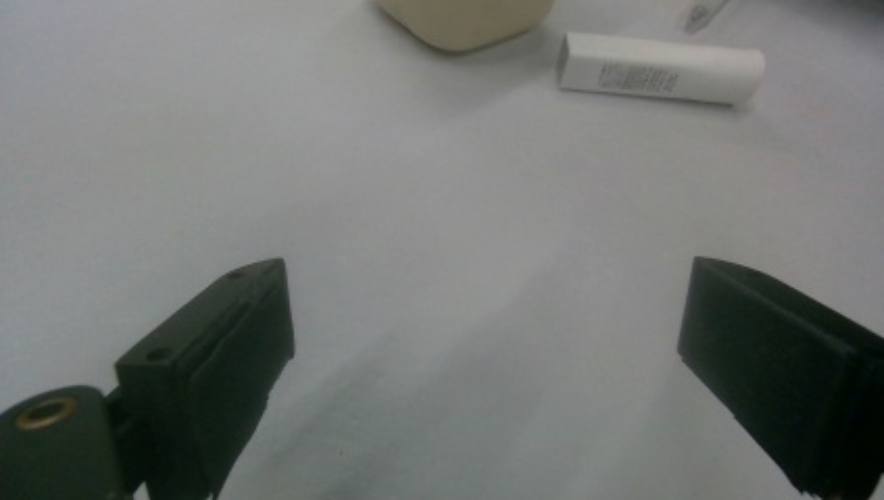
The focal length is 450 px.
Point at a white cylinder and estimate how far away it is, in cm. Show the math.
Position in the image: (611, 65)
Edges: (559, 59), (760, 79)
Size in pixels = √((760 − 559)² + (79 − 59)²) = 202 px
Real size ≈ 9.1 cm
Distance = focal length × real size / size in pixels = 450 × 9.1 / 202 = 20.3 cm
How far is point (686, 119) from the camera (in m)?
0.211
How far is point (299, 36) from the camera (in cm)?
22.2
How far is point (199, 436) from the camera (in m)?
0.062
